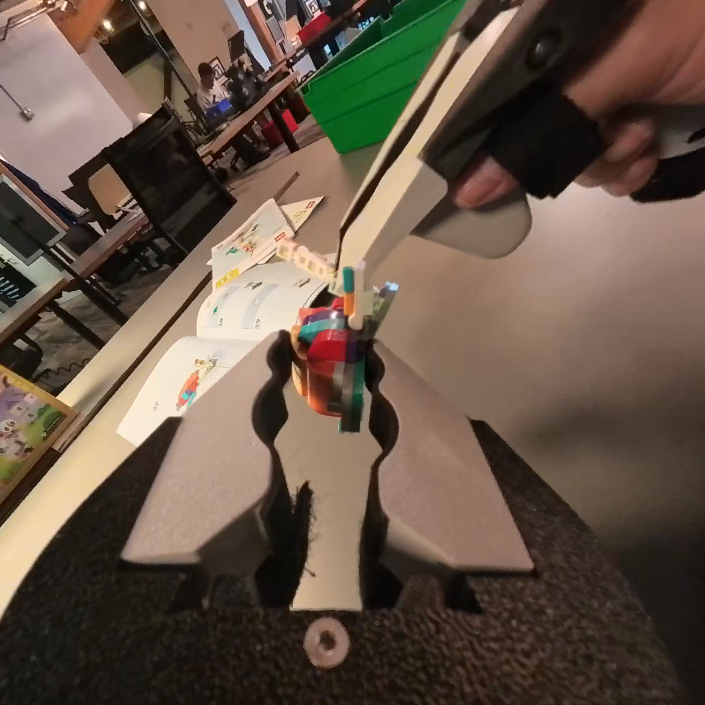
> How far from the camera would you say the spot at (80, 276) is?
Its depth is about 1834 millimetres.
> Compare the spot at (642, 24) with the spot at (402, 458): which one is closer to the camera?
Should be the spot at (402, 458).
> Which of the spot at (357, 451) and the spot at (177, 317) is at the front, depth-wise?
I'd say the spot at (357, 451).
